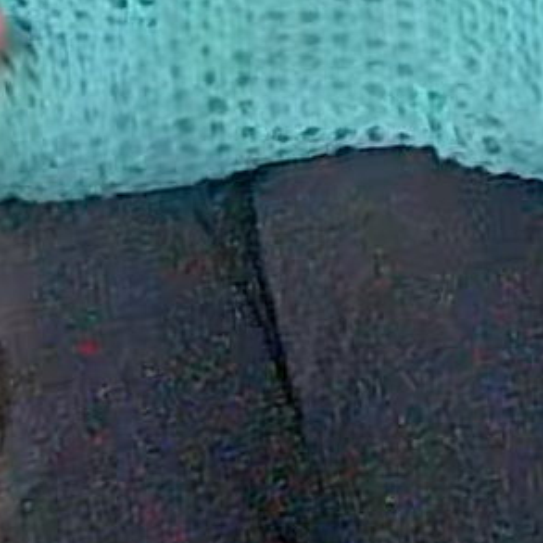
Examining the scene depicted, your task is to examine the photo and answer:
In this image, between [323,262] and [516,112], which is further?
[323,262]

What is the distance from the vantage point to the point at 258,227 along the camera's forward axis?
1.690ft

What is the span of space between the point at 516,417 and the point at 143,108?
212 millimetres

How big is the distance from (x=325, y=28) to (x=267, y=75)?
28mm

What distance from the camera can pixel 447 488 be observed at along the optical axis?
1.697ft

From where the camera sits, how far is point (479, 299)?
52.5 centimetres

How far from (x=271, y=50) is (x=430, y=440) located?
186 millimetres

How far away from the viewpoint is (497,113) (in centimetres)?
44.6

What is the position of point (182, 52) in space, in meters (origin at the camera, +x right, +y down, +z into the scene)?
(-0.034, -0.083, 0.446)

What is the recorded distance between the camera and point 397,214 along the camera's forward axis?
1.720 ft

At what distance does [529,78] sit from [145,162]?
150mm

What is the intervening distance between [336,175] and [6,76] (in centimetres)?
15.3

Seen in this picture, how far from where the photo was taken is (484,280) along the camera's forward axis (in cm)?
52.5

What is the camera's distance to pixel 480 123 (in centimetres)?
44.8

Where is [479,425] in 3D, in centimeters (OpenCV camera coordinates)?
(9.0, 6.6, 52.2)

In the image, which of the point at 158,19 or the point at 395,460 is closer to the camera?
the point at 158,19

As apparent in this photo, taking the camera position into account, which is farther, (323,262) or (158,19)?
(323,262)

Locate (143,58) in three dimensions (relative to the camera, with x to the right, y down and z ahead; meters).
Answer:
(-0.049, -0.081, 0.446)

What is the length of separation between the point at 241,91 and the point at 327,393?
0.143 m

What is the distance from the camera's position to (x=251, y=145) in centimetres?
45.6

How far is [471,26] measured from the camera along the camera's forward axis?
0.444 meters
